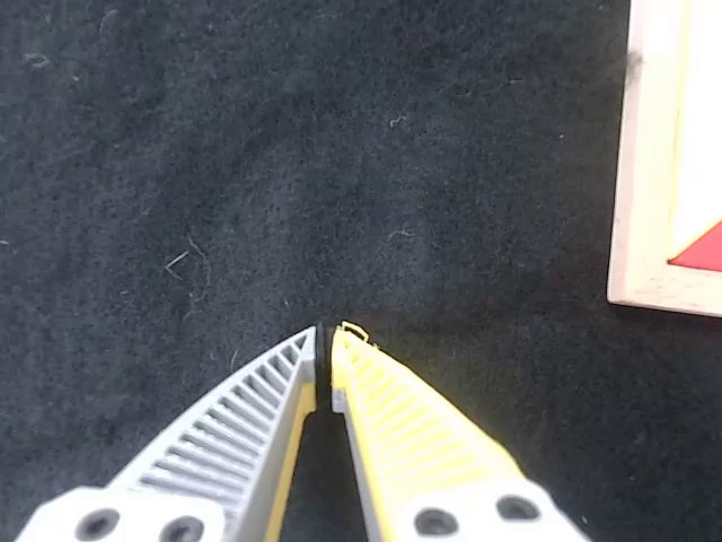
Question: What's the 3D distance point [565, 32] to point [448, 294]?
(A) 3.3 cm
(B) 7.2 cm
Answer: (B) 7.2 cm

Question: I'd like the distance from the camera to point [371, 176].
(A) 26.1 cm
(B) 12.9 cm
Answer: (B) 12.9 cm

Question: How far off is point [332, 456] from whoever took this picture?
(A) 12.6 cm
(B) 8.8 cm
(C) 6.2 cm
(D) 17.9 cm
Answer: (A) 12.6 cm

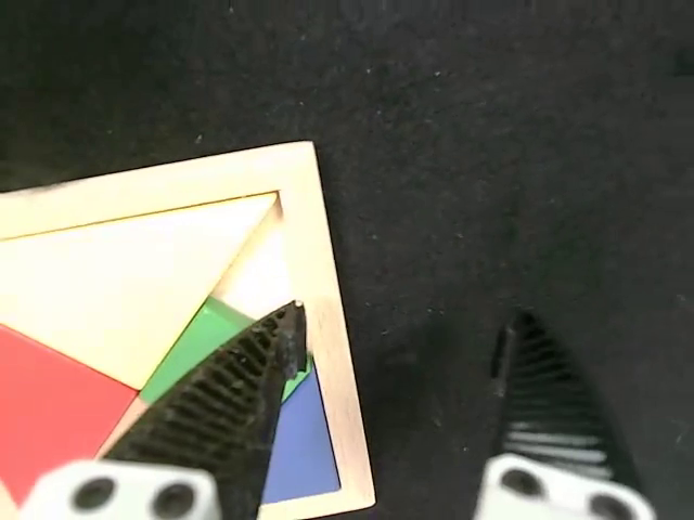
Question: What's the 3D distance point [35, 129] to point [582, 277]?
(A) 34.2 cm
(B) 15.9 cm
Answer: (B) 15.9 cm

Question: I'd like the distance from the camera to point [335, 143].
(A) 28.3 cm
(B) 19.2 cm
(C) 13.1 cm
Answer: (C) 13.1 cm

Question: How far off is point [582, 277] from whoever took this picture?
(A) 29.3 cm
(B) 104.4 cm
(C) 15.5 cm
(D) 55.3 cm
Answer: (C) 15.5 cm

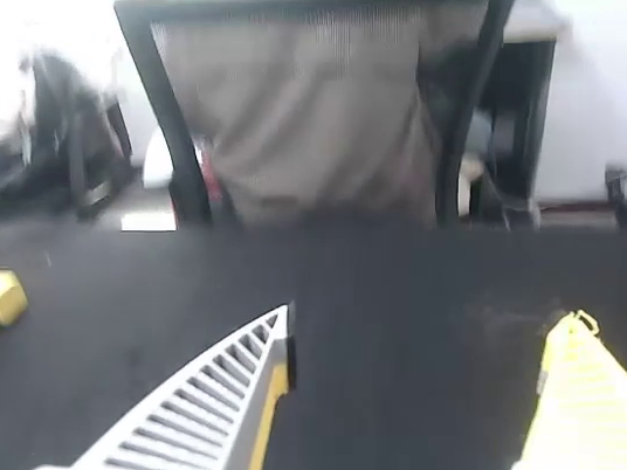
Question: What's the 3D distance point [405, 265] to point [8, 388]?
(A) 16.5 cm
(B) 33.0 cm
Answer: (B) 33.0 cm

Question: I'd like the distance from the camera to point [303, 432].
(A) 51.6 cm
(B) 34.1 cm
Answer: (B) 34.1 cm

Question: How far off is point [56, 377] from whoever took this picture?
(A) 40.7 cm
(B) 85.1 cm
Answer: (A) 40.7 cm

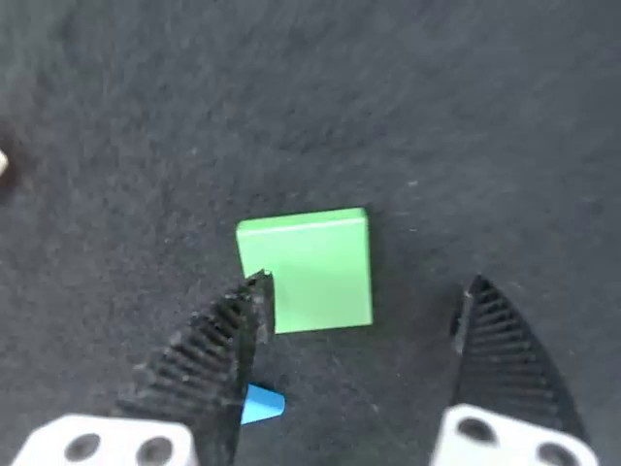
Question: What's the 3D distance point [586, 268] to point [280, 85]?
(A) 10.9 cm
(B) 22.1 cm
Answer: (A) 10.9 cm

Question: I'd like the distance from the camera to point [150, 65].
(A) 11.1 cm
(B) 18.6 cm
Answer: (A) 11.1 cm

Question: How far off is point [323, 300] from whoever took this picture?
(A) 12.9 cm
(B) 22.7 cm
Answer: (A) 12.9 cm

